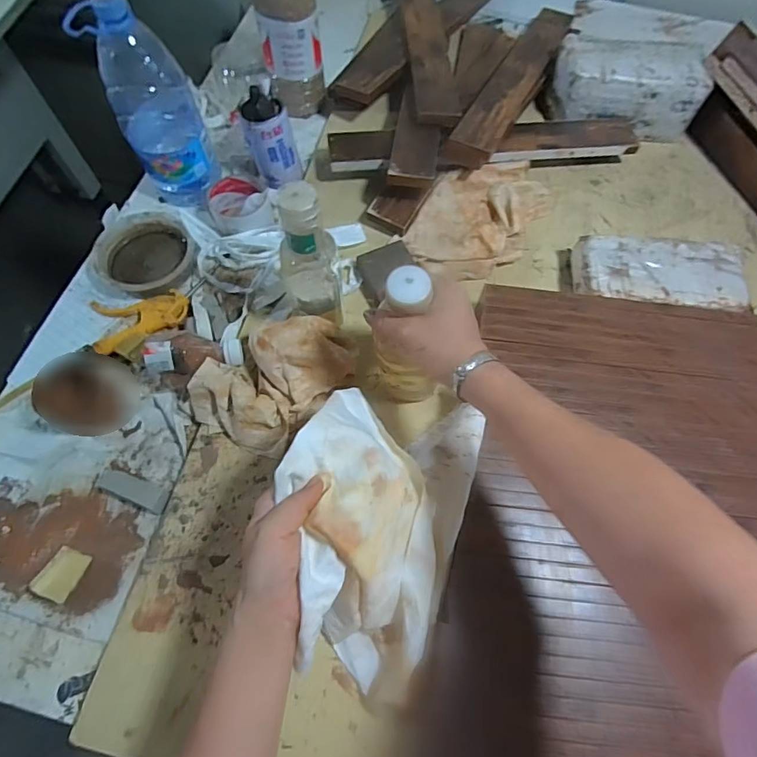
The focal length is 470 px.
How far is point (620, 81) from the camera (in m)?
0.693
